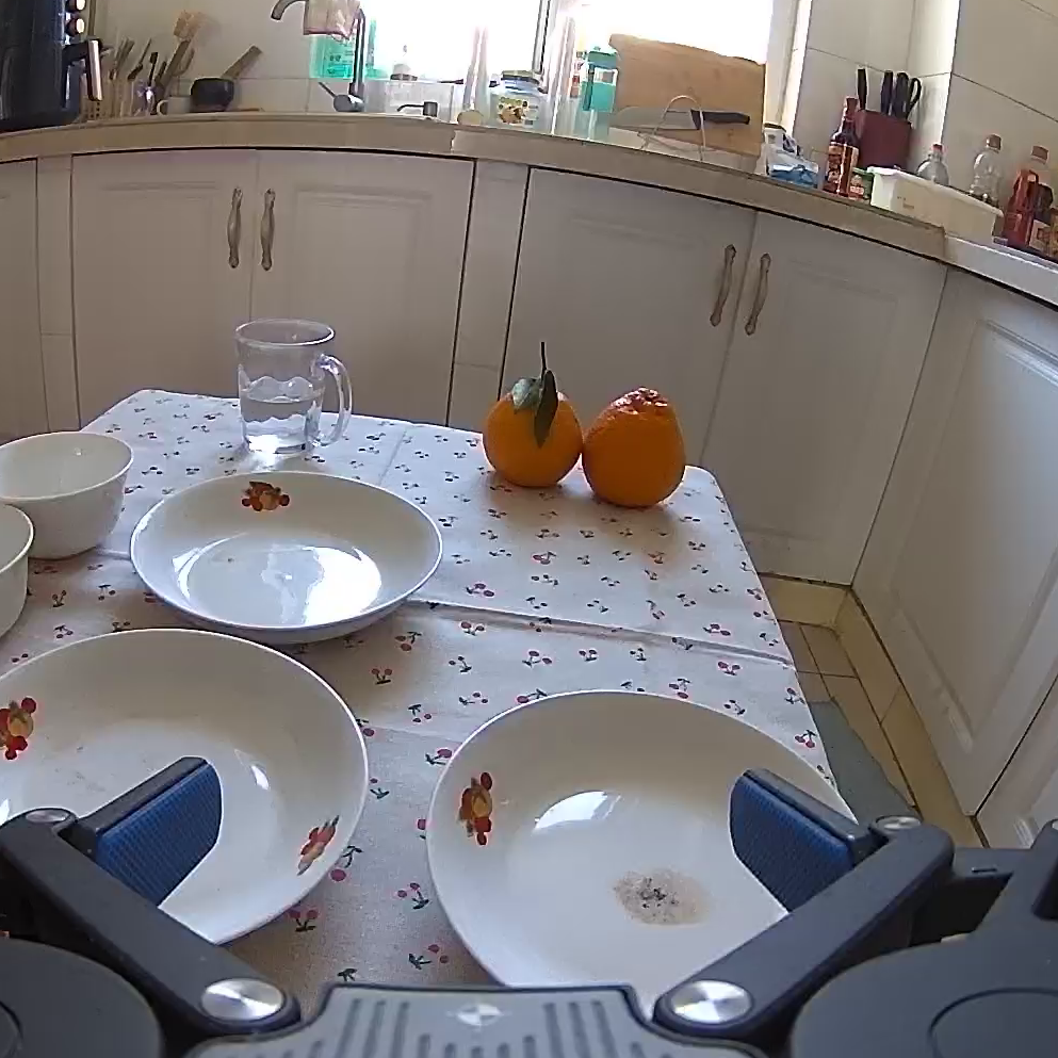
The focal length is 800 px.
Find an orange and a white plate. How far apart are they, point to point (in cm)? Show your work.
Orange: at (632, 450), depth ≈ 58.7 cm
White plate: at (271, 555), depth ≈ 48.2 cm
Offset in the image plane ≈ 25.8 cm
Depth offset = 58.7 - 48.2 = 10.5 cm
Straight-line distance = √(offset in the image plane² + depth offset²) = √(25.8² + 10.5²) = 27.9 cm
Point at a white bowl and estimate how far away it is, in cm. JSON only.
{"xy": [22, 474], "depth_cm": 46.4}
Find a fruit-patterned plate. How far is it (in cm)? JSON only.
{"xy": [579, 825], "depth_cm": 32.4}
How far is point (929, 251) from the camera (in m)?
1.091
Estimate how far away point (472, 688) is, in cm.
40.6
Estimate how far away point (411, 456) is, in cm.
64.8
